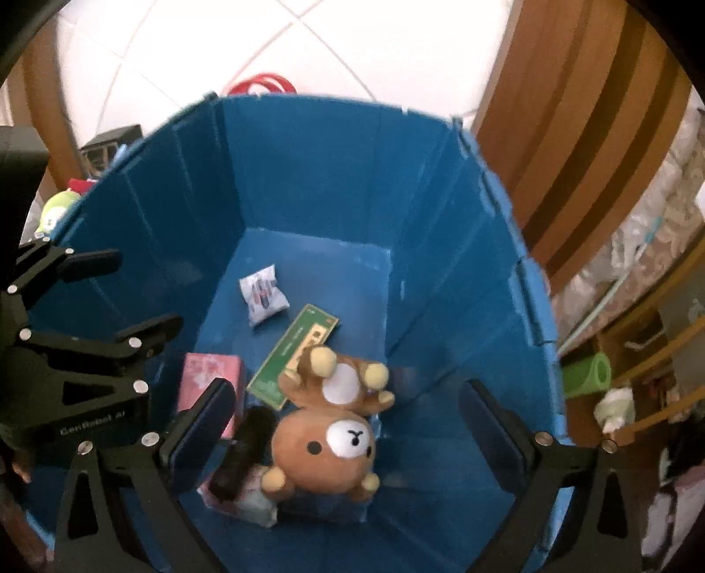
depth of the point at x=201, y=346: 0.394m.
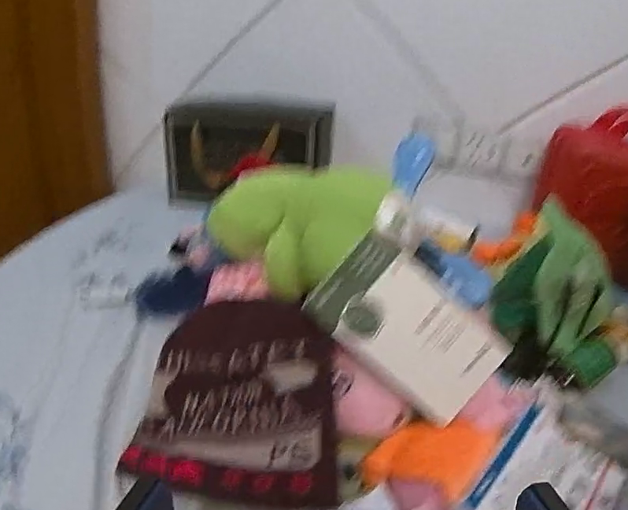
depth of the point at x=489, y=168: 0.808m.
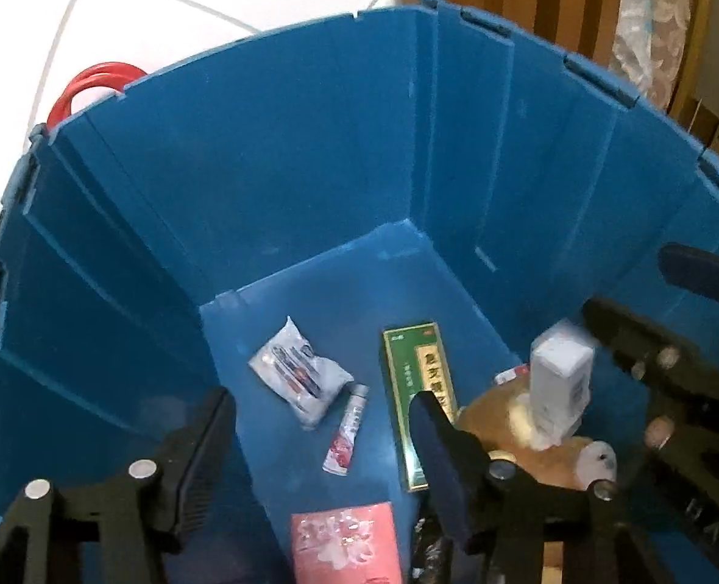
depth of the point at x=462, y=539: 0.067m.
